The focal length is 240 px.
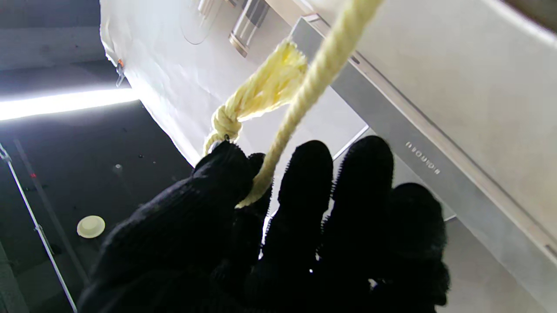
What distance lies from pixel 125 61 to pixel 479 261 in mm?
975

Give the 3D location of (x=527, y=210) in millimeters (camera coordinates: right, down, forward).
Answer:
(293, 47, 265)

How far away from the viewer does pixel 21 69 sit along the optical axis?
1541mm

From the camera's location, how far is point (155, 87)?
27.19 inches

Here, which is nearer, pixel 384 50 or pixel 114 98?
pixel 384 50

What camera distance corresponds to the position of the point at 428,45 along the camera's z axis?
27.9 cm

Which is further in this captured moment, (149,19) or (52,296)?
(52,296)

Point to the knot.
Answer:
[226, 123]

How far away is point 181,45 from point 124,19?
262 millimetres

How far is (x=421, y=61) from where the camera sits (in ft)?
0.943

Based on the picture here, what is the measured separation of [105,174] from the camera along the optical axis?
1.524 meters

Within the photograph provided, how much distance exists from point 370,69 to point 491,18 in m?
0.125

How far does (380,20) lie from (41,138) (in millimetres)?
1935

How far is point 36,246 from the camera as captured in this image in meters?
1.190

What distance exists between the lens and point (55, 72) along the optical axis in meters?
1.632

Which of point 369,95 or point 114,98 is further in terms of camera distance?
point 114,98

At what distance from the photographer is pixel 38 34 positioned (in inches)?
58.87

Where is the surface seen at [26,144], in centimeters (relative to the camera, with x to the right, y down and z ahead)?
(-145.6, -14.8, 139.5)
